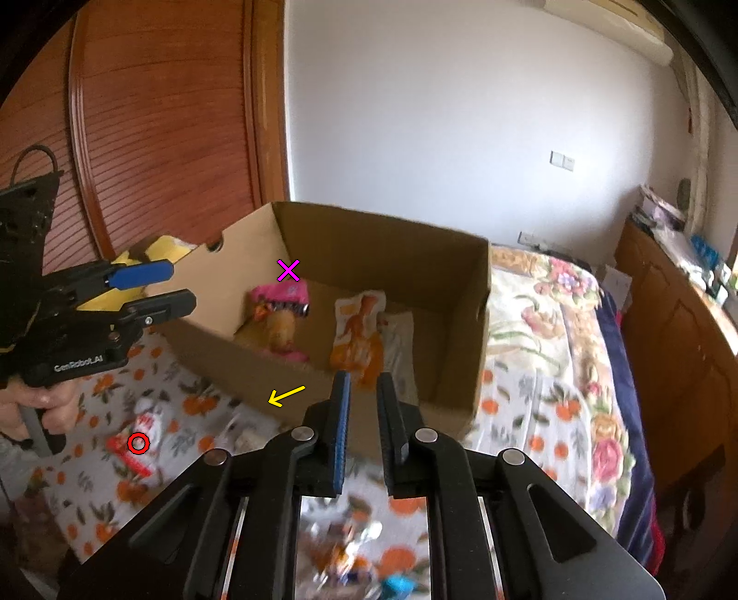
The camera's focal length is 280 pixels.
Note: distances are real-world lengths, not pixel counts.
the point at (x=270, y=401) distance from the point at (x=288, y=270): 25 centimetres
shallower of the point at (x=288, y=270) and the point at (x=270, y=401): the point at (x=270, y=401)
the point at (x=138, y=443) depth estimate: 20 centimetres
